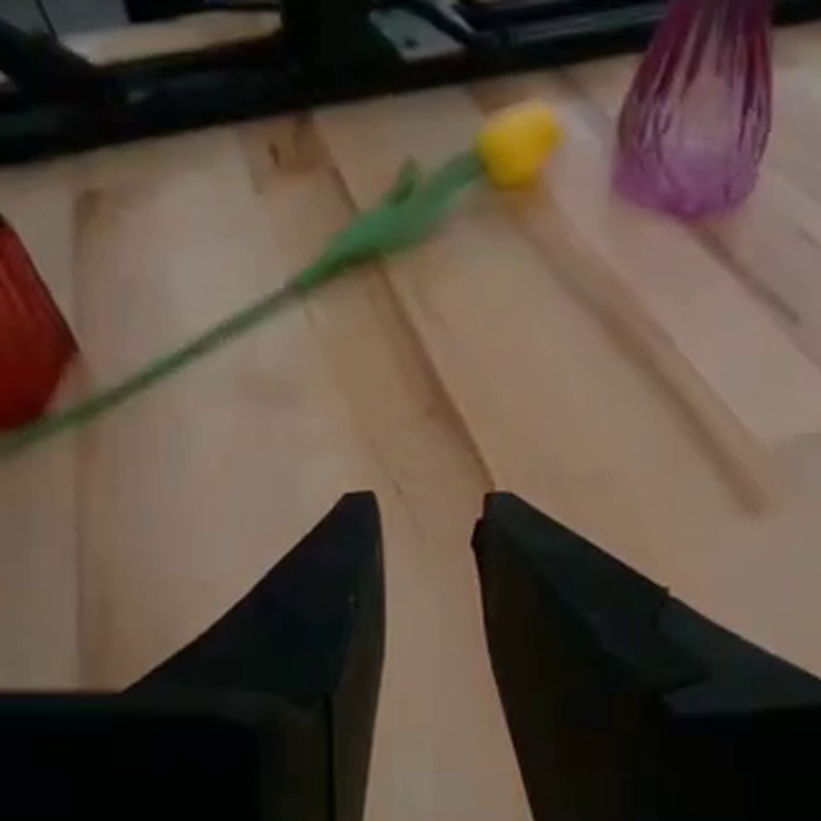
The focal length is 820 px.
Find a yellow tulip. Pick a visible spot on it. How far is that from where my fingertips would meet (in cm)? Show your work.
Where the fingertips would meet: pixel (439, 525), depth ≈ 10.9 cm
Yellow tulip: pixel (521, 133), depth ≈ 38.7 cm
Ahead = object depth - fingertip depth = 38.7 - 10.9 = 27.8 cm
Right of the fingertips ≈ 6.6 cm
Down from the fingertips ≈ -13.9 cm
Total distance = sqrt(ahead^2 + right^2 + down^2) = sqrt(27.8^2 + 6.6^2 + (-13.9)^2) = 31.8 cm
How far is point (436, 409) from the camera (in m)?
0.299
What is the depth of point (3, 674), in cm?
23.4
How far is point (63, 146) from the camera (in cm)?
45.1
